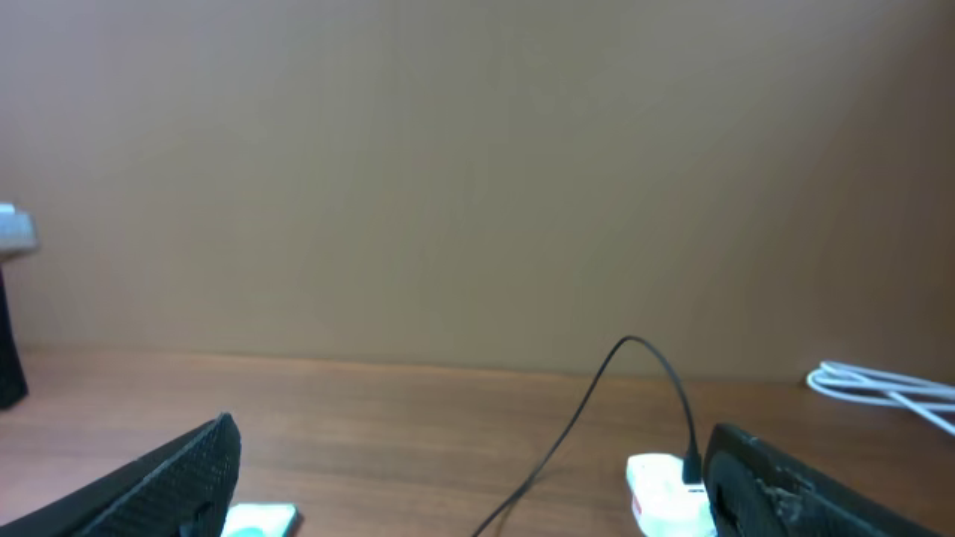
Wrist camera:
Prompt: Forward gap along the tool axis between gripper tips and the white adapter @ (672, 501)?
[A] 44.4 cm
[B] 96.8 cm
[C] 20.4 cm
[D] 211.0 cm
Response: C

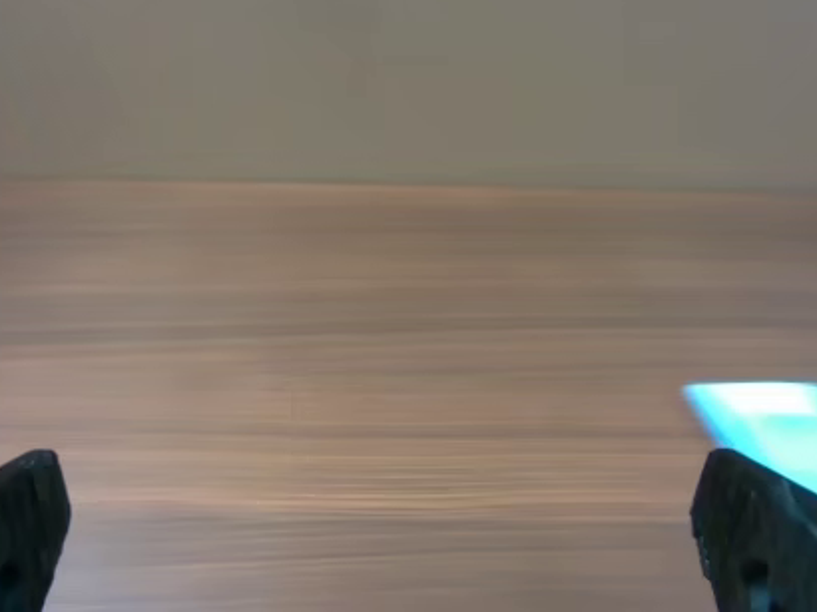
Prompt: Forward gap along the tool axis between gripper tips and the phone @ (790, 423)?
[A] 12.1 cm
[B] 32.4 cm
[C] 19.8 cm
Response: C

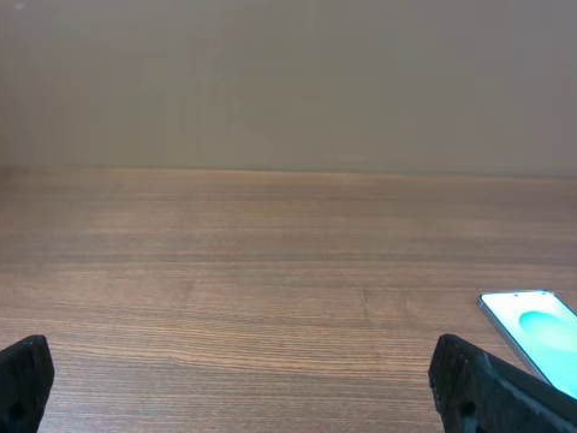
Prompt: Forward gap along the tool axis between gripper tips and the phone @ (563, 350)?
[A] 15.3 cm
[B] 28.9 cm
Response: A

